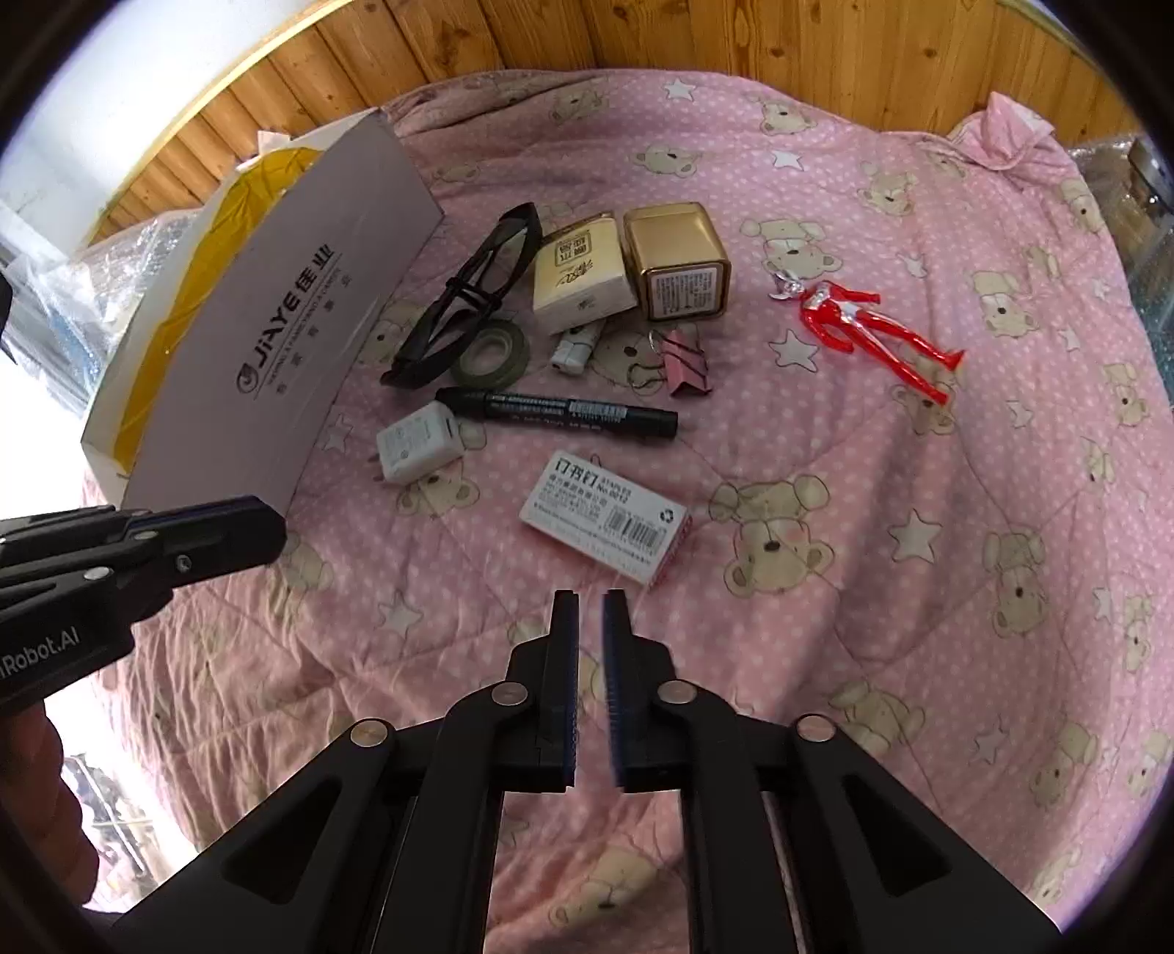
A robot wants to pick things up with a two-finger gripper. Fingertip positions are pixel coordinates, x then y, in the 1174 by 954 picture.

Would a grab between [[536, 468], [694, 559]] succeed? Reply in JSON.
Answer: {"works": true}

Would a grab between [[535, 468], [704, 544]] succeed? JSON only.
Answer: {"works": true}

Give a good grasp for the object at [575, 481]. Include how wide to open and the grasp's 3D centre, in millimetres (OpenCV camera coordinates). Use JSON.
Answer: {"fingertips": [[576, 576], [636, 465]], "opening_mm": 60, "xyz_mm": [12, 15, 209]}

